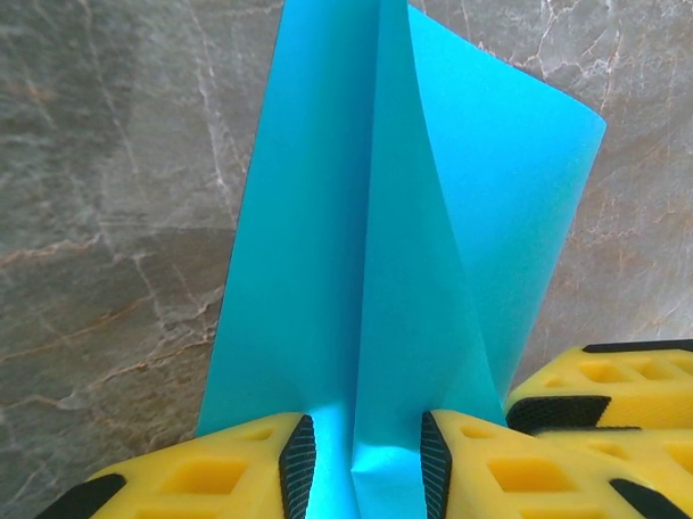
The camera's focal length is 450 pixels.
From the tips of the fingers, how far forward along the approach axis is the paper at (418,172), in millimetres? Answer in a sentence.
The along-axis distance from the fingertips to the paper at (418,172) works out to 12 mm.
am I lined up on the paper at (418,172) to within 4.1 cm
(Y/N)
N
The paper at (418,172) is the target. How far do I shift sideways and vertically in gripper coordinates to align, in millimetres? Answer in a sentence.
In the gripper's frame, pointing the fingers straight at the paper at (418,172) calls for a shift of 10 mm to the right and 51 mm up.
